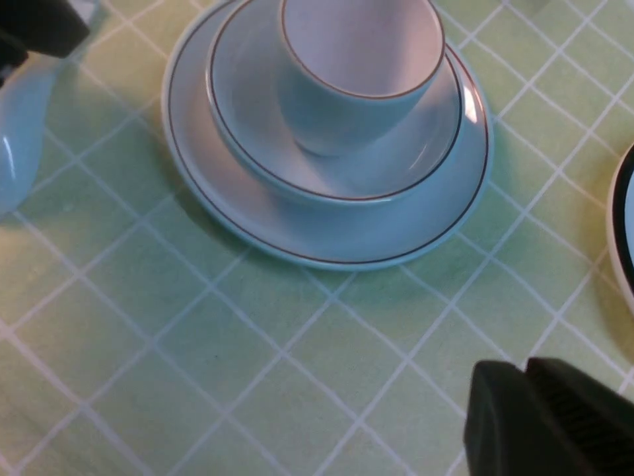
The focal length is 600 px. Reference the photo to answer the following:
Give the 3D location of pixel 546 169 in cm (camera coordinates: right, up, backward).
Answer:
(13.5, 4.0, -35.8)

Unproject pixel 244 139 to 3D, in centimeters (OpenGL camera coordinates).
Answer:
(-3.5, 4.7, -28.8)

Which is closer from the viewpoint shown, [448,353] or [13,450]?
[13,450]

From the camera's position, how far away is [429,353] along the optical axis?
300 mm

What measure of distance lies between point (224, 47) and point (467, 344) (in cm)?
19.1

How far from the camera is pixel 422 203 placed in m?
0.317

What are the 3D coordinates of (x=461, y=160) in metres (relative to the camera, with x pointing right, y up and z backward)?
(0.079, 0.042, -0.329)

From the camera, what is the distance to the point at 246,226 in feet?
0.958

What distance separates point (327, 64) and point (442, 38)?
54mm

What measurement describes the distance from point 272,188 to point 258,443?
11.6 centimetres

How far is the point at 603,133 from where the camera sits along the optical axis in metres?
0.376

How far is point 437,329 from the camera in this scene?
0.306 metres

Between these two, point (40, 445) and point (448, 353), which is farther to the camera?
point (448, 353)

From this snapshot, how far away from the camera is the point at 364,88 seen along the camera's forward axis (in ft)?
0.814

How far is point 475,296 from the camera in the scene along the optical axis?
0.317 meters

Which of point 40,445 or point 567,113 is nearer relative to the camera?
point 40,445

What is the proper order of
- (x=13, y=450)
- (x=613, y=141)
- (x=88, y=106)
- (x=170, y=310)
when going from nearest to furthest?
1. (x=13, y=450)
2. (x=170, y=310)
3. (x=88, y=106)
4. (x=613, y=141)

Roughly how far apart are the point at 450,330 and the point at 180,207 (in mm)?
151

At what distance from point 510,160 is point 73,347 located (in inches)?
10.15

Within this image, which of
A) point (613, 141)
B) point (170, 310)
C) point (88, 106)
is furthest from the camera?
point (613, 141)

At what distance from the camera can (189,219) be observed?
0.995ft

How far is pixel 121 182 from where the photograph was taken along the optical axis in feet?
0.998

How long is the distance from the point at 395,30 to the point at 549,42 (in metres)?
0.180
